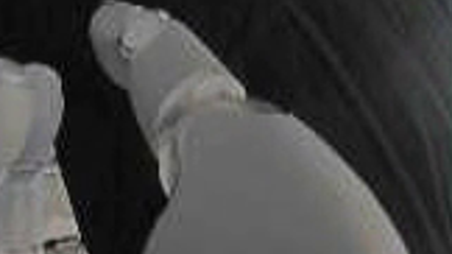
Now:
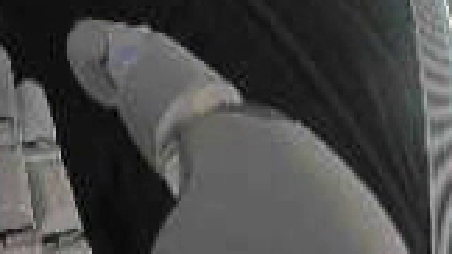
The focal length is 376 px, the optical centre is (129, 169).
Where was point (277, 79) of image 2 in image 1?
[327, 112]
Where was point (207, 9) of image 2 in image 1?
[267, 37]
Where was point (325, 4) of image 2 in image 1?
[382, 47]
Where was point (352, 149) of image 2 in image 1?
[399, 196]
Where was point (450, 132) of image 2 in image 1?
out of view
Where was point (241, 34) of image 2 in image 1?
[298, 66]
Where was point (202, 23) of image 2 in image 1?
[261, 50]
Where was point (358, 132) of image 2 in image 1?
[406, 180]
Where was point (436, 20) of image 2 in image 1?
out of view
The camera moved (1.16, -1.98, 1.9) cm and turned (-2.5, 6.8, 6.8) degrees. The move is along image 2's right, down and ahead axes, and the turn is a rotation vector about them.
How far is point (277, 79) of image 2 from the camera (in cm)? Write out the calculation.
Match in image 1: (327, 112)
Lens distortion: too large to triangulate
Depth by eye ≈ 93.1 cm
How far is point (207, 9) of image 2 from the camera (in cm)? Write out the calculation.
Match in image 1: (267, 37)
Lens distortion: too large to triangulate
Depth by eye ≈ 85.2 cm
